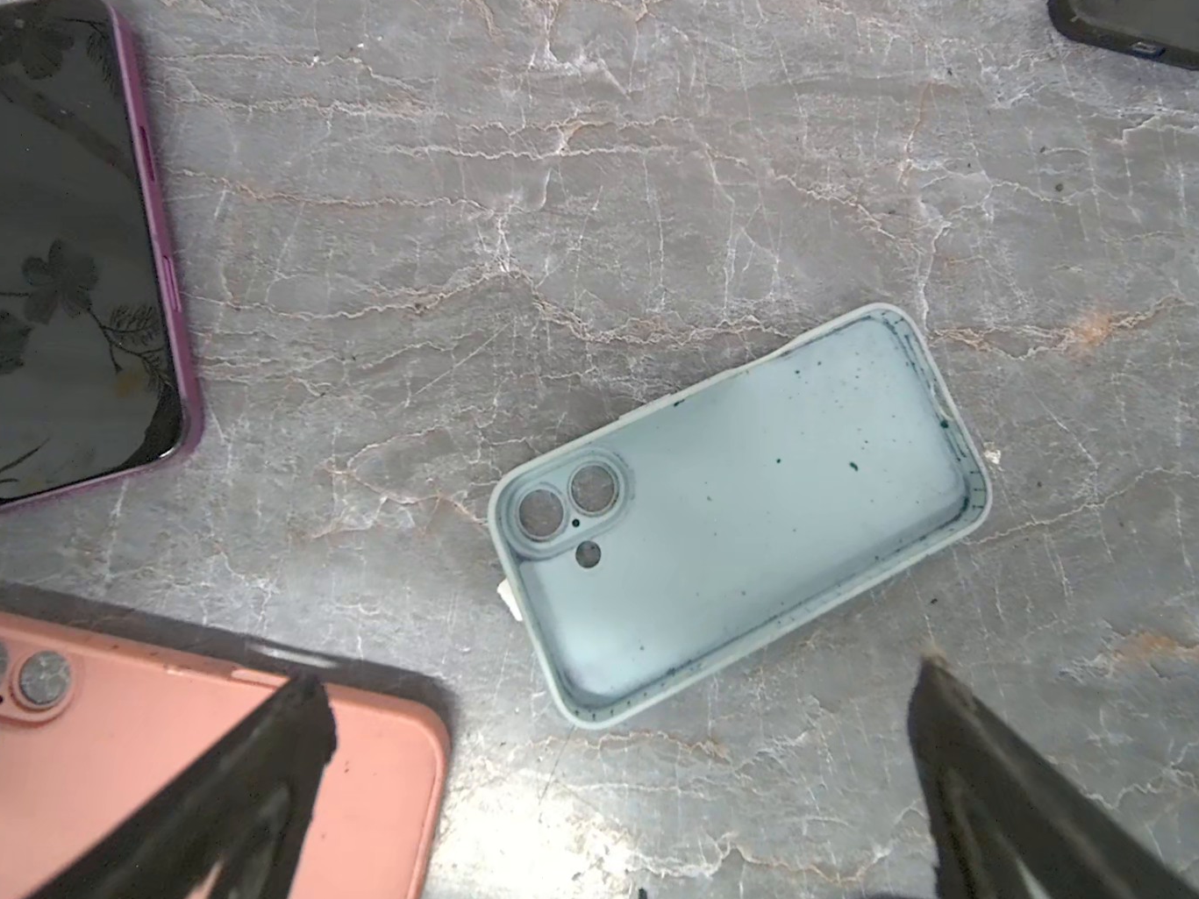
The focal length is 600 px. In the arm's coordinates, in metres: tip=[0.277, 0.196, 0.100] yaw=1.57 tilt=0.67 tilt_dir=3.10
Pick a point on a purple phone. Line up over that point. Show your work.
Purple phone: at (60, 399)
Spot straight below the gripper: (598, 609)
Offset right in the image: about -0.159 m
Offset up in the image: about 0.058 m
Image right, in the arm's axes = (cos(yaw), sin(yaw)) = (cos(1.57), sin(1.57)) = (0.001, 1.000)
Image up, in the arm's axes = (-sin(yaw), cos(yaw)) = (-1.000, 0.001)
Move = offset right * image right + offset up * image up = -0.159 * (0.001, 1.000) + 0.058 * (-1.000, 0.001) = (-0.058, -0.159) m
Goal = tip + move = (0.277, 0.196) + (-0.058, -0.159) = (0.219, 0.037) m
Length of the move = sqrt((-0.058)^2 + (-0.159)^2) = 0.169 m
Lined up to begin with (within 0.02 m)? 0.169 >= 0.02, so no
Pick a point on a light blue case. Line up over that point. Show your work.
Light blue case: at (796, 475)
Spot straight below the gripper: (598, 609)
Offset right in the image: about 0.063 m
Offset up in the image: about 0.038 m
Image right, in the arm's axes = (cos(yaw), sin(yaw)) = (cos(1.57), sin(1.57)) = (0.001, 1.000)
Image up, in the arm's axes = (-sin(yaw), cos(yaw)) = (-1.000, 0.001)
Move = offset right * image right + offset up * image up = 0.063 * (0.001, 1.000) + 0.038 * (-1.000, 0.001) = (-0.038, 0.063) m
Goal = tip + move = (0.277, 0.196) + (-0.038, 0.063) = (0.239, 0.259) m
Length of the move = sqrt((-0.038)^2 + 0.063^2) = 0.074 m
Lined up to begin with (within 0.02 m)? 0.074 >= 0.02, so no
